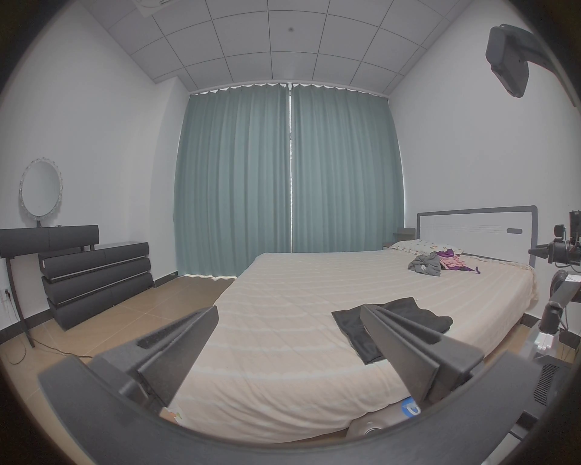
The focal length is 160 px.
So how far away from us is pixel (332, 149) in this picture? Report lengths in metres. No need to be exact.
about 1.93 metres

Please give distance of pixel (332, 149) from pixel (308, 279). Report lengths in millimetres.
about 1835 millimetres

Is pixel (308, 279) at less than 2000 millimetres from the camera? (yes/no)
yes

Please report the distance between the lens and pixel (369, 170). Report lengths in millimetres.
about 1963 millimetres

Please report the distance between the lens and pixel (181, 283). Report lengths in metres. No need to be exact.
about 1.71 metres

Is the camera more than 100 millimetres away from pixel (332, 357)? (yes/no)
yes

